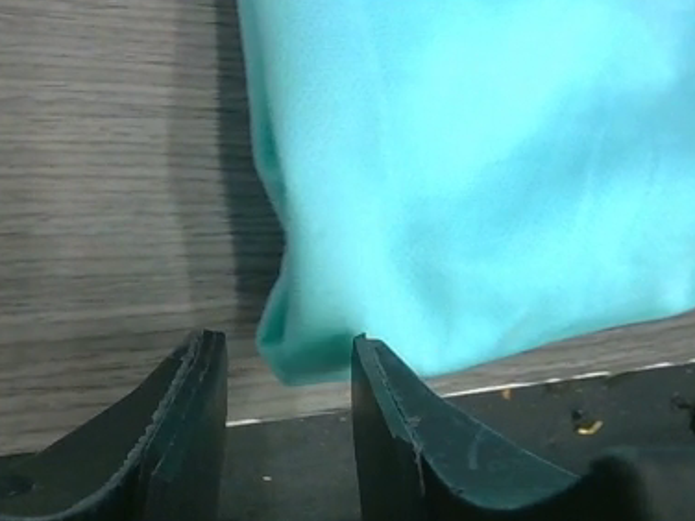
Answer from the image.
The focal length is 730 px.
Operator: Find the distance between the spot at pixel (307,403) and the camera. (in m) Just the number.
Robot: 0.179
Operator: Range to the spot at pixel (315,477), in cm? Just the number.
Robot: 18.4
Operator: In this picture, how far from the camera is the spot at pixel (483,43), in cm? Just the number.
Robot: 17.2
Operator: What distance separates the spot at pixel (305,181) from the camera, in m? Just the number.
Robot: 0.151
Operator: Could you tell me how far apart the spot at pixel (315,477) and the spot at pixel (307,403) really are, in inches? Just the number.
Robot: 0.8
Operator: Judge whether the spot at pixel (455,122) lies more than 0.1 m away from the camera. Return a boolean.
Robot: True
